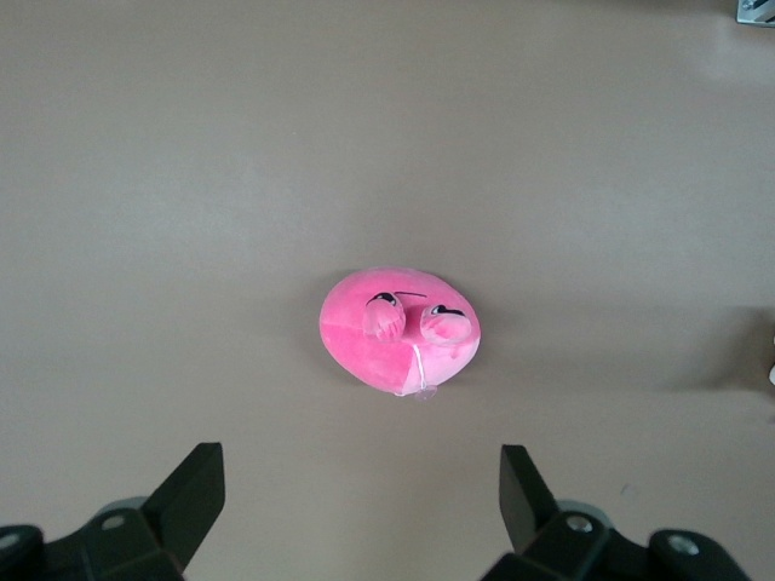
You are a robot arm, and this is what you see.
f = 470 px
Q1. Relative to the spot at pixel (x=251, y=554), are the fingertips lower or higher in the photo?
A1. Higher.

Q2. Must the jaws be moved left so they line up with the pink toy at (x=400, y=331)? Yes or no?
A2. No

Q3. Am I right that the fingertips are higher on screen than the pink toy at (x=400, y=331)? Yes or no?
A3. No.

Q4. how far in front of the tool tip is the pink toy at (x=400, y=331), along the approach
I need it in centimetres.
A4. About 30.9 cm.

